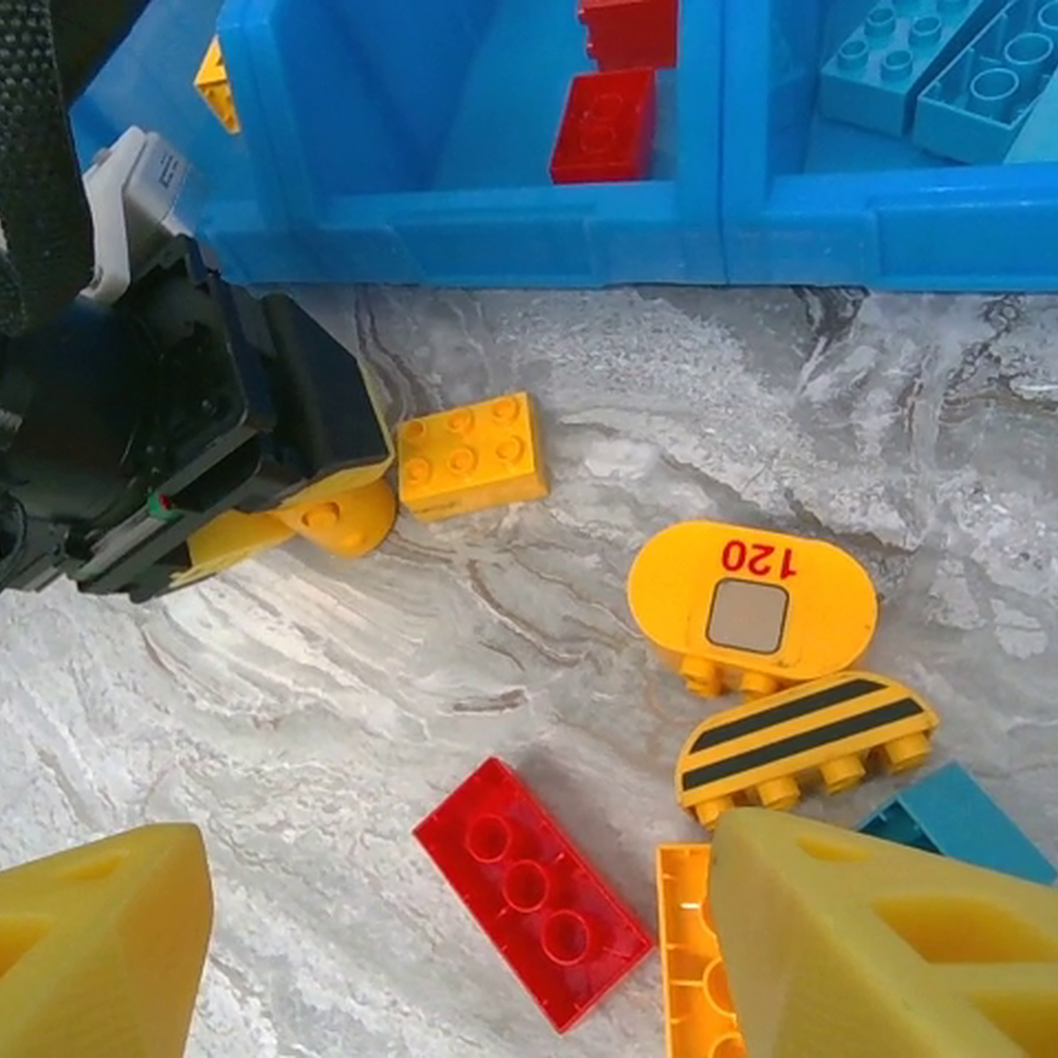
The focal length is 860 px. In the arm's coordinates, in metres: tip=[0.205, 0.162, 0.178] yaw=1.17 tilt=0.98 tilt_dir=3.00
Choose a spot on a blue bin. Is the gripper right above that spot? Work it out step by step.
Blue bin: pixel (490, 232)
Going straight down, the gripper lands at: (665, 924)
Gap right in the image ~ -0.025 m
Gap up in the image ~ 0.212 m
Image right, in the arm's axes = (cos(yaw), sin(yaw)) = (cos(1.17), sin(1.17)) = (0.390, 0.921)
Image up, in the arm's axes = (-sin(yaw), cos(yaw)) = (-0.921, 0.390)
Move = gap right * image right + gap up * image up = -0.025 * (0.390, 0.921) + 0.212 * (-0.921, 0.390) = (-0.205, 0.060) m
Target = tip + move = (0.205, 0.162) + (-0.205, 0.060) = (0.000, 0.222) m
Length of the move = sqrt((-0.205)**2 + 0.060**2) = 0.214 m
Lined up (within 0.02 m)? 0.214 >= 0.02, so no
